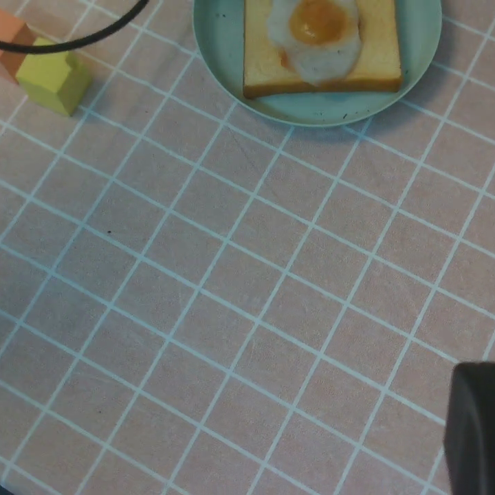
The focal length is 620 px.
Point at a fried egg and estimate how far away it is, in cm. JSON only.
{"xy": [311, 25], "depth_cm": 45.4}
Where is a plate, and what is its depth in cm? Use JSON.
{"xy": [307, 108], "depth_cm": 46.9}
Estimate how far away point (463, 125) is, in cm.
46.8
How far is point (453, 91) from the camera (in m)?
0.476
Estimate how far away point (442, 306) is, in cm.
43.0
